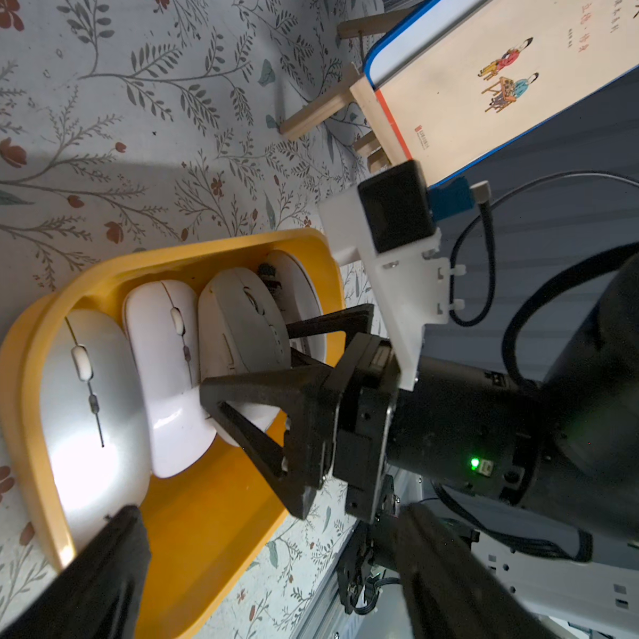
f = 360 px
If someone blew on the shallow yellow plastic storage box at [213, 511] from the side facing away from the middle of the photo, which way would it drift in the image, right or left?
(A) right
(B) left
(A) right
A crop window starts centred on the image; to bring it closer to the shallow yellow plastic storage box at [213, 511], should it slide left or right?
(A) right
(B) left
(B) left
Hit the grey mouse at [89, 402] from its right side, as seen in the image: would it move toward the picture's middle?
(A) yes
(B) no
(B) no
